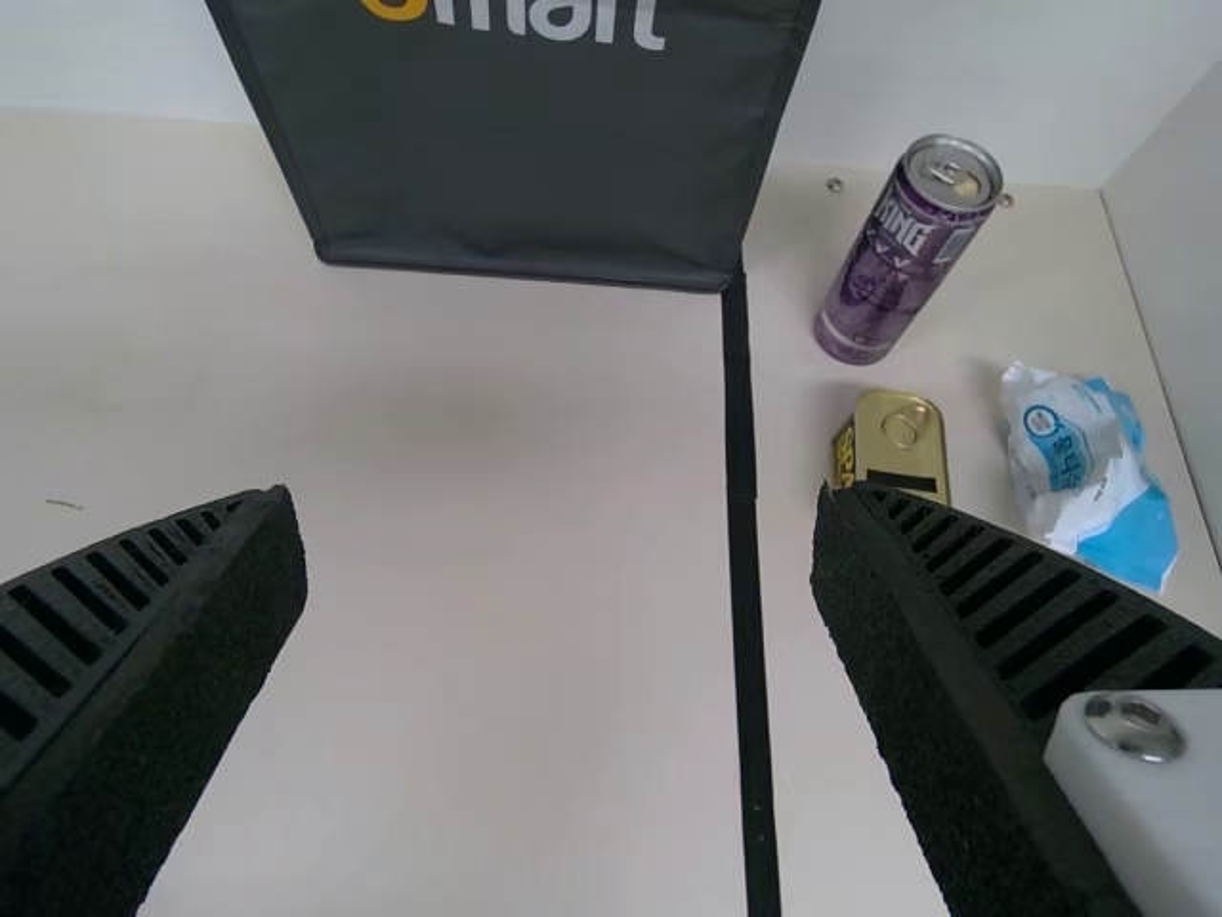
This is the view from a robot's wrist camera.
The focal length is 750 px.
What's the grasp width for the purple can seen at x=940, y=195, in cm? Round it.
Roughly 6 centimeters.
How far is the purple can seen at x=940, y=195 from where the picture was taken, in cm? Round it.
Somewhere near 39 centimeters.
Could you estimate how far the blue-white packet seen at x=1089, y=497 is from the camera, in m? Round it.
I'd say 0.42 meters.
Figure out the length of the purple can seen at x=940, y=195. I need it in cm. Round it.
Probably 15 centimeters.
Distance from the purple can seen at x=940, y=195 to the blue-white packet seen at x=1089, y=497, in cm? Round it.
Looks like 19 centimeters.
